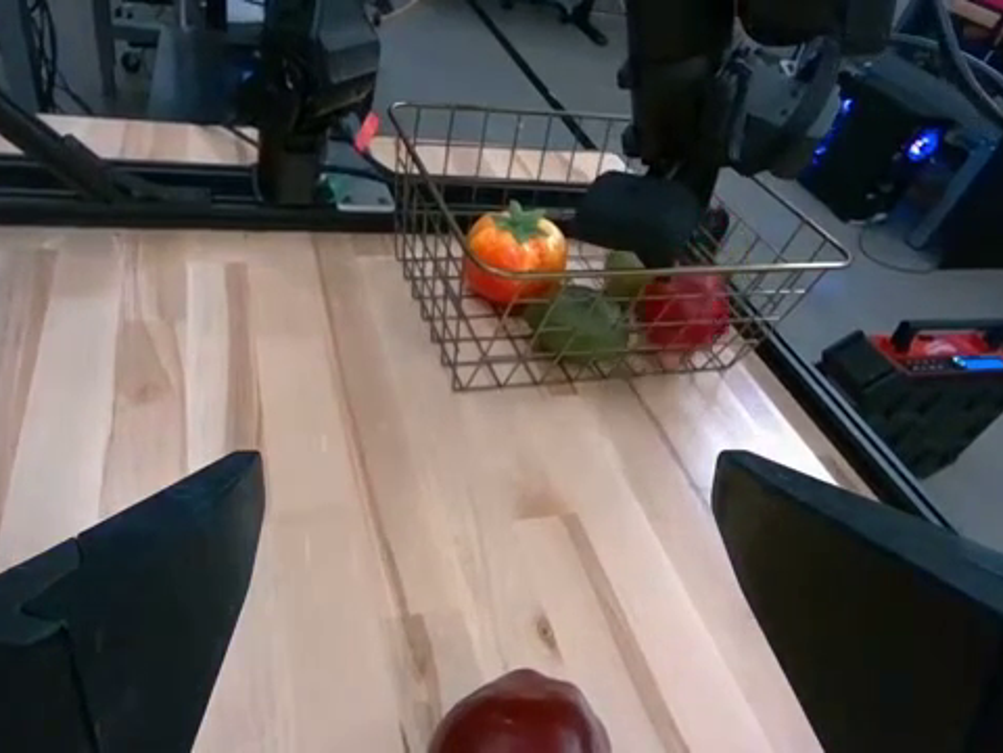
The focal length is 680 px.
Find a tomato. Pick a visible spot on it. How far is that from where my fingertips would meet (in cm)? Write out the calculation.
Where the fingertips would meet: at (509, 489), depth ≈ 10.9 cm
Tomato: at (517, 241), depth ≈ 50.8 cm
Ahead = object depth − fingertip depth = 50.8 − 10.9 = 39.9 cm
Right of the fingertips ≈ 4.4 cm
Down from the fingertips ≈ -11.6 cm
Total distance = √(ahead² + right² + down²) = √(39.9² + 4.4² + (-11.6)²) = 41.8 cm
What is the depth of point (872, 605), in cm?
7.4
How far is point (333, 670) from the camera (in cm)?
31.2
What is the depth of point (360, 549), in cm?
36.2
